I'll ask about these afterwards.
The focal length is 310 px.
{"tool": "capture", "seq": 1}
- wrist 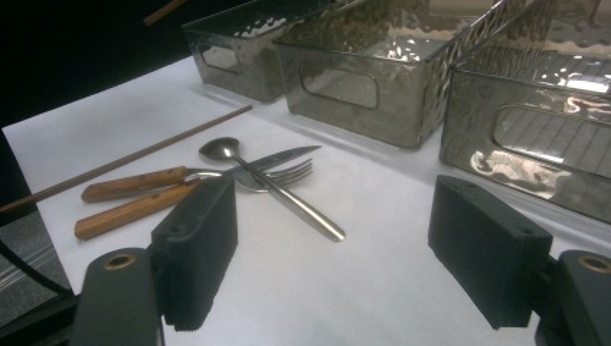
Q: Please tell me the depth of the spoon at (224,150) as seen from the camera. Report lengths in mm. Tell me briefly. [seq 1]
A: Roughly 300mm from the viewpoint.
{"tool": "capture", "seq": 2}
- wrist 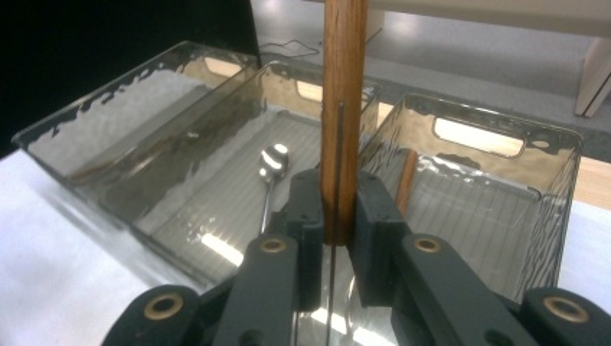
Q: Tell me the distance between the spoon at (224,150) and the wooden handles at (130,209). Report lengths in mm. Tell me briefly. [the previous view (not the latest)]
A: 97mm
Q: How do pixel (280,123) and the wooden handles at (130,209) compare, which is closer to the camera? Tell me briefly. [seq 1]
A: The wooden handles at (130,209), it seems.
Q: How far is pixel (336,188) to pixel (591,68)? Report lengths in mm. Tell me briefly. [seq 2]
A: Close to 1999mm.
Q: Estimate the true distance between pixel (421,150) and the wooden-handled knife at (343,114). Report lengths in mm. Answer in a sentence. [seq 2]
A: I get 308mm.
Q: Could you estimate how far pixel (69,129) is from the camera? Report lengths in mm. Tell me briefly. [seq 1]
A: Maybe 390mm.
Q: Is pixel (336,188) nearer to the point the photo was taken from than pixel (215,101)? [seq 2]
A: yes
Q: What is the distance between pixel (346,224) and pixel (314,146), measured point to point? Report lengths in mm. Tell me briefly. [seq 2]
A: About 309mm.
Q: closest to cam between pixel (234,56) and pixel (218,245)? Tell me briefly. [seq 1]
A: pixel (218,245)
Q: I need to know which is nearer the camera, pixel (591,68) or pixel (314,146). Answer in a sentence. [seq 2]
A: That's pixel (314,146).
